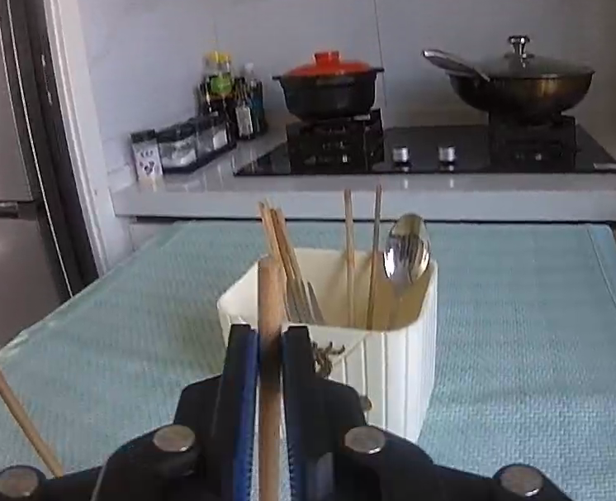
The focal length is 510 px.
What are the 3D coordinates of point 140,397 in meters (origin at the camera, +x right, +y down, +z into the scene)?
(-0.166, 0.151, 0.482)

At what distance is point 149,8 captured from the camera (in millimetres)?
1074

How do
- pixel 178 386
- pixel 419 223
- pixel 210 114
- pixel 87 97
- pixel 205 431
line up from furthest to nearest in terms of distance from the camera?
1. pixel 210 114
2. pixel 87 97
3. pixel 178 386
4. pixel 419 223
5. pixel 205 431

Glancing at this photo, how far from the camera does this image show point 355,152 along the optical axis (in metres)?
1.039

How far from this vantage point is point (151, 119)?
1.118 m

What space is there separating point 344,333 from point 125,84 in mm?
900

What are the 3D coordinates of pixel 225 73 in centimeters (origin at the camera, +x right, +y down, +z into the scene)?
(-21.7, -47.4, 129.4)

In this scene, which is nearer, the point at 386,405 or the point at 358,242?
the point at 386,405

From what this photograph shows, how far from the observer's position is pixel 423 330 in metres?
0.351

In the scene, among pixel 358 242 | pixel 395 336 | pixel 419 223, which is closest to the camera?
pixel 395 336

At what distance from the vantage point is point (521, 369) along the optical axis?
1.501 ft

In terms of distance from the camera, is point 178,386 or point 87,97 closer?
point 178,386

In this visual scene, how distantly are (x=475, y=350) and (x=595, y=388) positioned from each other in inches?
5.38

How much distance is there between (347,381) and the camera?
361 millimetres

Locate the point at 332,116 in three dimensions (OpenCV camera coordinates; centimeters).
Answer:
(5.4, -28.5, 106.0)

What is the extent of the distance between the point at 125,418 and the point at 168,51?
0.979 m

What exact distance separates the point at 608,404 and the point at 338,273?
282 mm

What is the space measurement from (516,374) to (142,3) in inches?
42.71

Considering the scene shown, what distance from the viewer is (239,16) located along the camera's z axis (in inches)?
52.30

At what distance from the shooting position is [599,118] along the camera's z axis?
1.134m

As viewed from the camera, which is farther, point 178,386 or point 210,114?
point 210,114

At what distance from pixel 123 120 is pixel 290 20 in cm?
56.9

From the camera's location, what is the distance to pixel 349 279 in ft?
1.502
